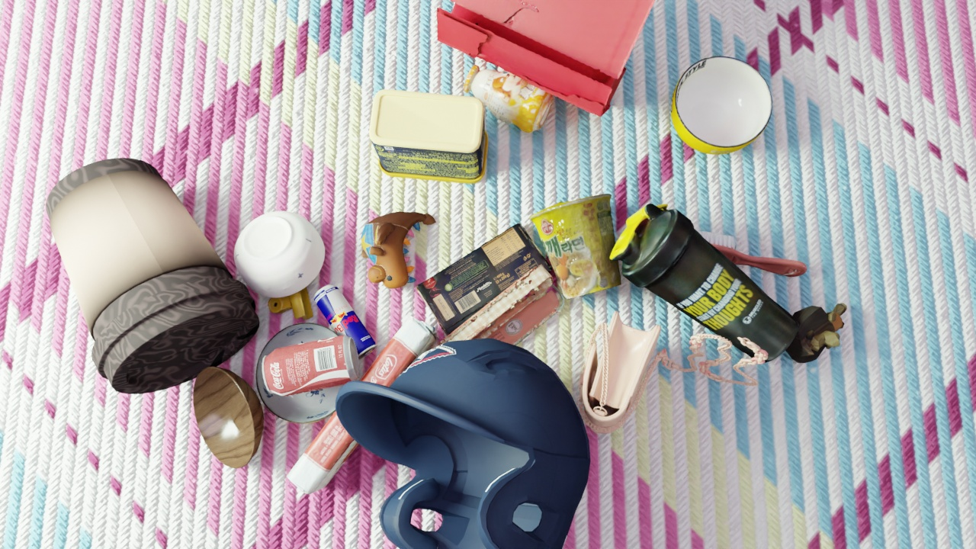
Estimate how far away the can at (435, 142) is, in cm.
84.0
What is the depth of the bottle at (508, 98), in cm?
87.1
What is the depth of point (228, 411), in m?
0.785
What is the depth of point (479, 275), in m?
0.843
